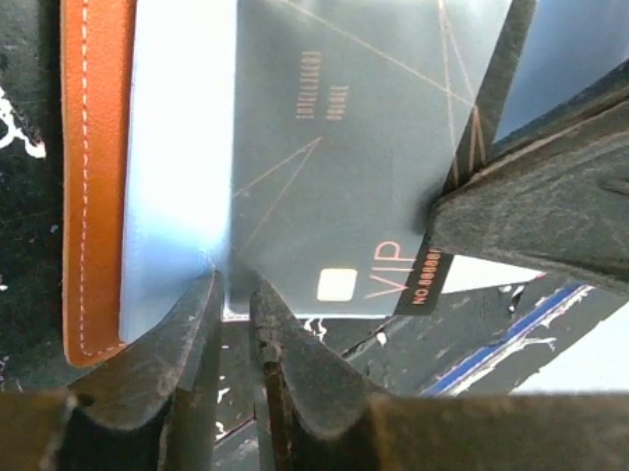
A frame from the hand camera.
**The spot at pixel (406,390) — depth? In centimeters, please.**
26.4

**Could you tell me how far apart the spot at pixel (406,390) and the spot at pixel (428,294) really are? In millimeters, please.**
118

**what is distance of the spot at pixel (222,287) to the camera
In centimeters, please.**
14.2

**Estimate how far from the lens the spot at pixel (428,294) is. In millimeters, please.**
158

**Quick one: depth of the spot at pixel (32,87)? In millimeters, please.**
101

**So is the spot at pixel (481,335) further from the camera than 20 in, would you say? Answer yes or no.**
No.

